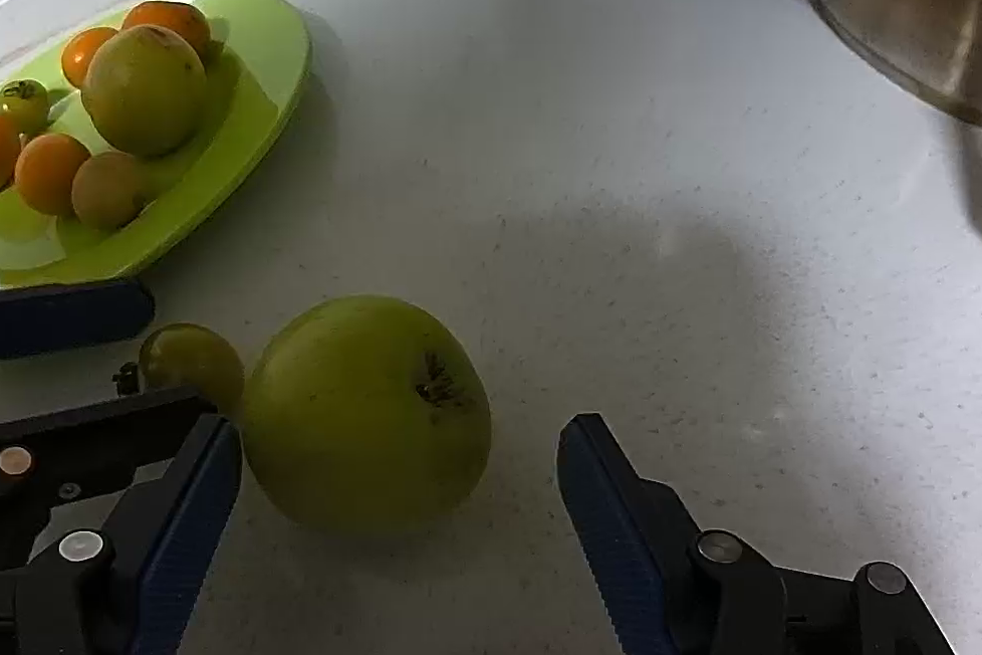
Down or up in the picture: which way must the green apple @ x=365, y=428 go to end up at the green plate @ x=259, y=70?
Up
The green plate @ x=259, y=70 is staying where it is; to get the green apple there, must it go farther from the camera or closer to it?
Farther
Is the green apple narrower than 70 millimetres or not?
Yep
